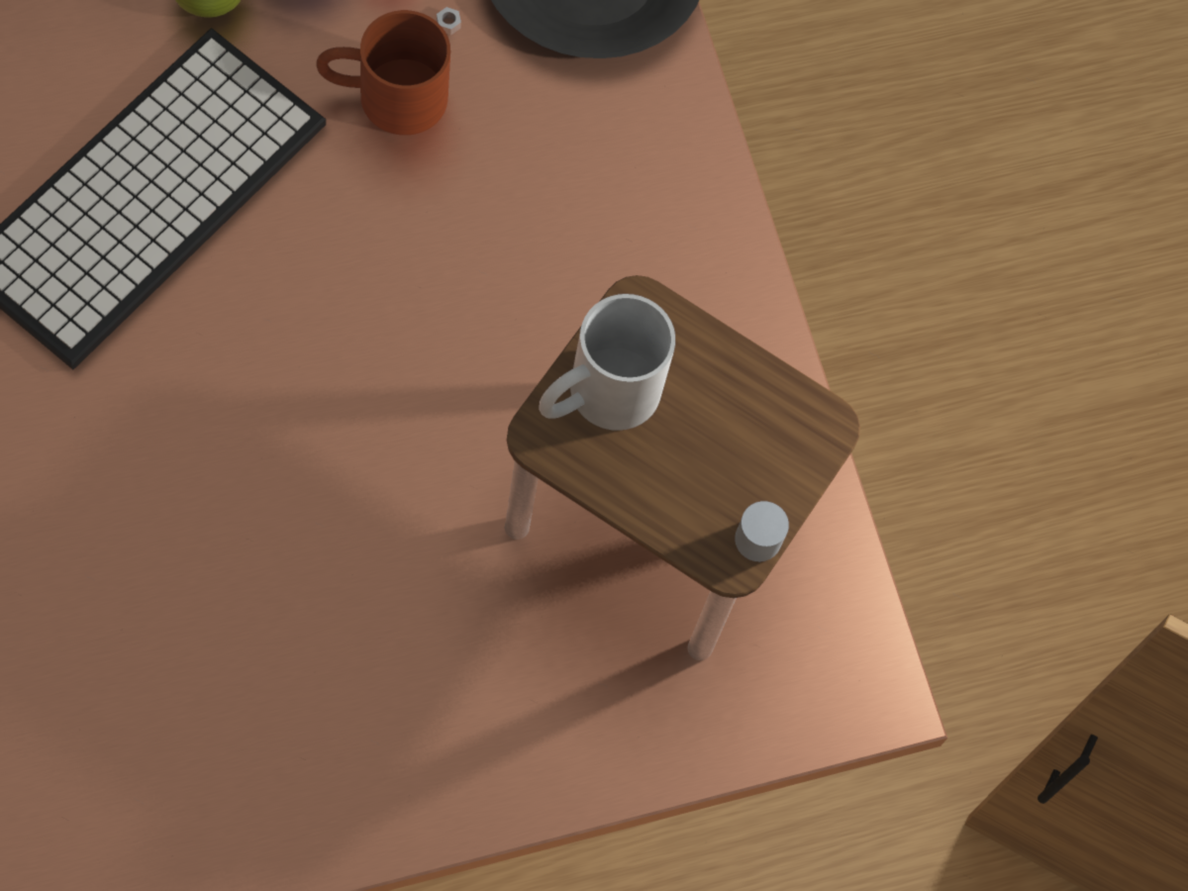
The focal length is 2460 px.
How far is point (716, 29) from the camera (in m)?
3.181
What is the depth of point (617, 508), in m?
1.765
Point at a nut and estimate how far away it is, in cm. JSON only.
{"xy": [449, 15], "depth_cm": 211.1}
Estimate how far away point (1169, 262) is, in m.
3.111
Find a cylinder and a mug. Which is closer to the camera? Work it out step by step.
Cylinder: pixel (761, 531), depth ~ 173.2 cm
Mug: pixel (398, 71), depth ~ 208.8 cm
Compare the depths: 173.2 < 208.8
Answer: cylinder
